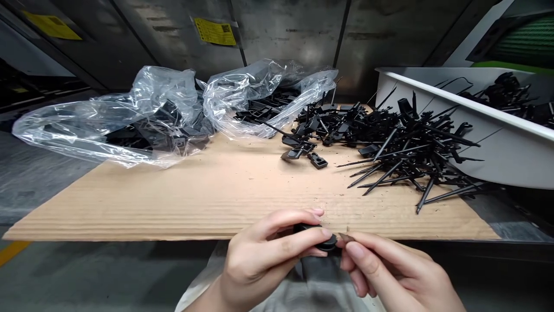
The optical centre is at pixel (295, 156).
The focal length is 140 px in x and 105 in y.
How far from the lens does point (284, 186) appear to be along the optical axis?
0.658 ft

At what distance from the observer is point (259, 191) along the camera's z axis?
194 mm

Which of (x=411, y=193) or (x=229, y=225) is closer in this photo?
(x=229, y=225)

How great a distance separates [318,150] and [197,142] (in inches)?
8.63

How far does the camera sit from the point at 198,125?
24.2 cm

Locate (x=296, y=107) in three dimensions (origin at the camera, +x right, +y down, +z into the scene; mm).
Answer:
(1, -108, 230)

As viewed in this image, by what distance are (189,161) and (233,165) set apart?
79mm

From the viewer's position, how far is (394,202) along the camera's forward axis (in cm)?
18.5

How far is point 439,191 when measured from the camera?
7.82 inches

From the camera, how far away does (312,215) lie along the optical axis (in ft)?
0.41

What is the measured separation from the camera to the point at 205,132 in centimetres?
24.2

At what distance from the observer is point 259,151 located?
0.26 metres

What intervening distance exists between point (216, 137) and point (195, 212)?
191mm

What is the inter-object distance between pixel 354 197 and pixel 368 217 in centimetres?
3.4

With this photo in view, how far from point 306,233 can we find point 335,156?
0.17 m

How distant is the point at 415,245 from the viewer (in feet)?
0.57

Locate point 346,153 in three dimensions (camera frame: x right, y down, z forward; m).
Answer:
(0.094, -0.006, 0.257)

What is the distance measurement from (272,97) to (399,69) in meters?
0.37

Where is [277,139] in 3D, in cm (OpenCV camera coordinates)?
(-3.8, -4.5, 28.7)
